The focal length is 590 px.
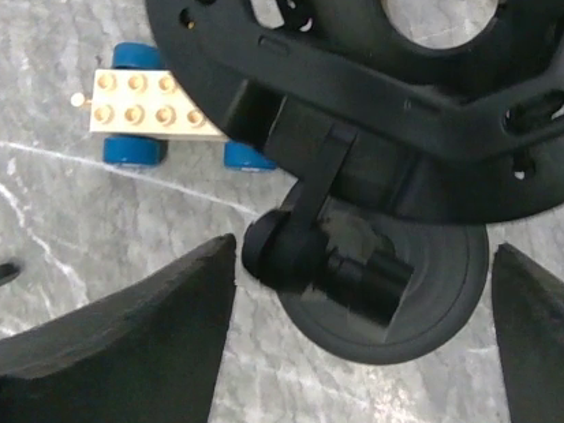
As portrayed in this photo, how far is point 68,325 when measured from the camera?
98 millimetres

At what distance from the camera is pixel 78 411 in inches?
3.14

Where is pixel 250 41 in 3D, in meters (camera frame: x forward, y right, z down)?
(0.105, -0.005, -0.030)

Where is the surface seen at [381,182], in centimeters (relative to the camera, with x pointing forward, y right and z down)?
(11.4, 2.0, -0.6)

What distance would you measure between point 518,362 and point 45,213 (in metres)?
0.294

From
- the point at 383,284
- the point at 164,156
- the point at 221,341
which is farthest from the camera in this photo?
the point at 164,156

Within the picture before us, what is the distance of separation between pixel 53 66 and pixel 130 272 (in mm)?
125

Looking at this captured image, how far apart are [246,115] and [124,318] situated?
0.045m

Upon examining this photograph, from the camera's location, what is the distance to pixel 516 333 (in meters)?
0.114

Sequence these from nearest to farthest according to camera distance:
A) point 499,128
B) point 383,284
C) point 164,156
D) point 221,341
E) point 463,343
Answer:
point 499,128 < point 383,284 < point 221,341 < point 463,343 < point 164,156

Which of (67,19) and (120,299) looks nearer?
(120,299)

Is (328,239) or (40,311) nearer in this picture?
(328,239)

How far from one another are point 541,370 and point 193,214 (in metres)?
0.249

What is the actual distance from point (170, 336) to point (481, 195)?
6.1 centimetres

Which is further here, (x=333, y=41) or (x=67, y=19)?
(x=67, y=19)

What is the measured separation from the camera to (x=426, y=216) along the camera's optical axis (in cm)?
11.2

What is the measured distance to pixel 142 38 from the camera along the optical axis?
0.341 meters

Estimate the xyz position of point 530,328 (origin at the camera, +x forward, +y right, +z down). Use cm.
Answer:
(10.3, 4.5, 2.2)

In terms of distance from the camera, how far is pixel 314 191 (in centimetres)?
11.9

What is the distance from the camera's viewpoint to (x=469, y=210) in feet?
0.352

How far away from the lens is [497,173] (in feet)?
0.335

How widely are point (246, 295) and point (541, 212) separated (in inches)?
9.02

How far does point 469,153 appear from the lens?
95mm
